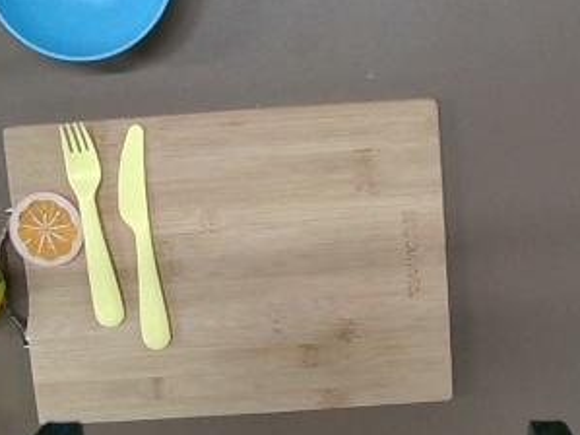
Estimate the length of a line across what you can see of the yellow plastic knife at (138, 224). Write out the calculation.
True size ≈ 16.8 cm
Edges: (126, 133), (155, 349)
Apparent size = √((155 - 126)² + (349 - 133)²) = 218 px
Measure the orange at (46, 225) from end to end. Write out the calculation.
True size ≈ 5.7 cm
Edges: (46, 193), (46, 267)
Apparent size = 267 - 193 = 74 px
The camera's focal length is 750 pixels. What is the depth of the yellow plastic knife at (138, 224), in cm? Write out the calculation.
Depth = focal length × true size / apparent size = 750 × 16.8 / 218 = 57.8 cm
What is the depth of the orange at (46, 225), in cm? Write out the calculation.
Depth = focal length × true size / apparent size = 750 × 5.7 / 74 = 57.8 cm
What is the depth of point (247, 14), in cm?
56.9
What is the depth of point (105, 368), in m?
0.588
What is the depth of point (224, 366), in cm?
58.8
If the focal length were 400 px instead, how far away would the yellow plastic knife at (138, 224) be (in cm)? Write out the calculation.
Depth = focal length × true size / apparent size = 400 × 16.8 / 218 = 30.8 cm
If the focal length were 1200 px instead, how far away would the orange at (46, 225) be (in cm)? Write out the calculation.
Depth = focal length × true size / apparent size = 1200 × 5.7 / 74 = 92.4 cm
